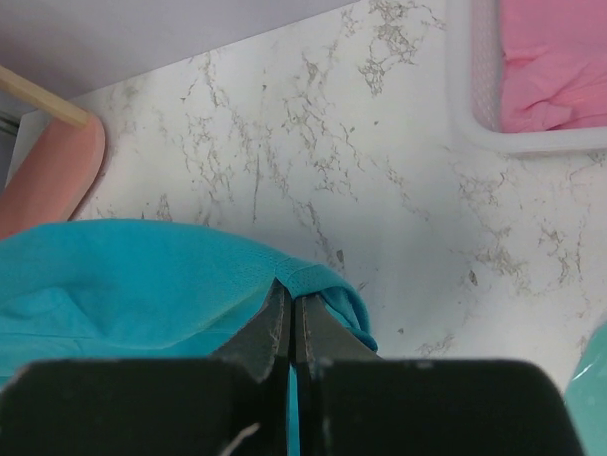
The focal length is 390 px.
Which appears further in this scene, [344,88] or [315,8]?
[315,8]

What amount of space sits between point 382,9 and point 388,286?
1.067 ft

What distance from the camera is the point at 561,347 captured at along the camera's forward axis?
306mm

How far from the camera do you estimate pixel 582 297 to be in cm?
30.8

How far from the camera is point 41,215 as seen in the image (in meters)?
0.615

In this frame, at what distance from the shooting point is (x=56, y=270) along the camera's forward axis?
332 millimetres

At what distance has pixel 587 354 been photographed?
0.977 ft

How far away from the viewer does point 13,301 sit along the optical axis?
0.319 metres

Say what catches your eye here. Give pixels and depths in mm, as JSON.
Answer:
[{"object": "white basket", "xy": [473, 80], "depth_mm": 292}]

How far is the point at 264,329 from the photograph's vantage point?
0.094 meters

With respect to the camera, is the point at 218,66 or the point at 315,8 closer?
the point at 315,8

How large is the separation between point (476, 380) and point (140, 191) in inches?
23.43

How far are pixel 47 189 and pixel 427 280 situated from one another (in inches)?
23.67

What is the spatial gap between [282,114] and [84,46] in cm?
34.4

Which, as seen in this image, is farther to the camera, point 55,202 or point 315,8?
point 55,202

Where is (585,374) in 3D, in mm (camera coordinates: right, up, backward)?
(215, -112, -295)

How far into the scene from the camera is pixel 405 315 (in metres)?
0.364

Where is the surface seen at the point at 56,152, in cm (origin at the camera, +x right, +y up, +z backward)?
(-40.8, 12.5, -63.8)
